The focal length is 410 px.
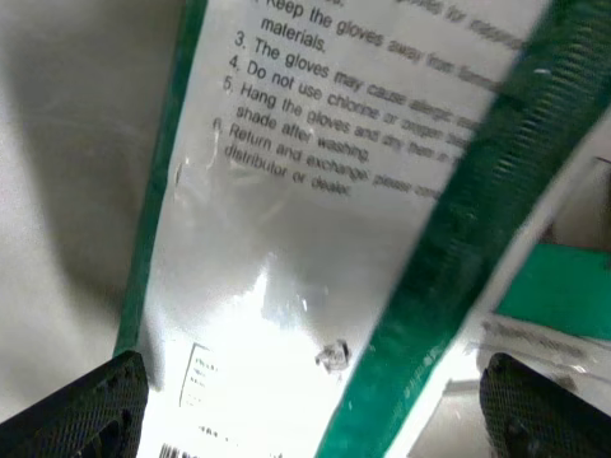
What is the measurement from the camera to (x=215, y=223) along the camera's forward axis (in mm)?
86

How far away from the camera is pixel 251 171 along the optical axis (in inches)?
3.23

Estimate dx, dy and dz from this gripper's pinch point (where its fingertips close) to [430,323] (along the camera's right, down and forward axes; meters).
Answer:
(0.030, -0.011, 0.004)

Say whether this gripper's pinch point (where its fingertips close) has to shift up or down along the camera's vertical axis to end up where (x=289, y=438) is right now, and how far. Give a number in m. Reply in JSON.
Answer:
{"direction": "down", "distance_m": 0.022}

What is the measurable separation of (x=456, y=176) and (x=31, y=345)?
0.11 m

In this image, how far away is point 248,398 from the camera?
104 mm

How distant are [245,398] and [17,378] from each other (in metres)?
0.06

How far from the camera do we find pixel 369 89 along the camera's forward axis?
0.08 m

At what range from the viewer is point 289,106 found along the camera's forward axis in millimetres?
78

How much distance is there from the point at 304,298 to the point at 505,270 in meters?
0.05

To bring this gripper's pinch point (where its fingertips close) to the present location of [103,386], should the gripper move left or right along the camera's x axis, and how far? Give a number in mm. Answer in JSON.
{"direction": "left", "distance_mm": 40}

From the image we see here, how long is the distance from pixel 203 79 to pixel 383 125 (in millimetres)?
35

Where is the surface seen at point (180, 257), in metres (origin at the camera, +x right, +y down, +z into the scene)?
(-0.027, 0.006, 0.088)

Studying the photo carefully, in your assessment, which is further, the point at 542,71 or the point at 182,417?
the point at 182,417

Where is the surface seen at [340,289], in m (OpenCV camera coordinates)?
(0.008, 0.014, 0.094)

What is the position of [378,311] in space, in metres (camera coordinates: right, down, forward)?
(0.017, 0.019, 0.097)

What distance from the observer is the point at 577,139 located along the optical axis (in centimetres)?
8.4

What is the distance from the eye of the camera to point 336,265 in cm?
9.1

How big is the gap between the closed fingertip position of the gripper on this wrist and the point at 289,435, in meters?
0.03

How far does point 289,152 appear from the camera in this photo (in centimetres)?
8.1

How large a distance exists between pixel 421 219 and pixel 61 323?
0.287 ft

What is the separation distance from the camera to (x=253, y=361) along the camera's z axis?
0.10 metres

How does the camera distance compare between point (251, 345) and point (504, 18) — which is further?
point (251, 345)

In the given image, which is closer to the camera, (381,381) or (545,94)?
(545,94)

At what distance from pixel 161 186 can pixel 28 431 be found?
47mm
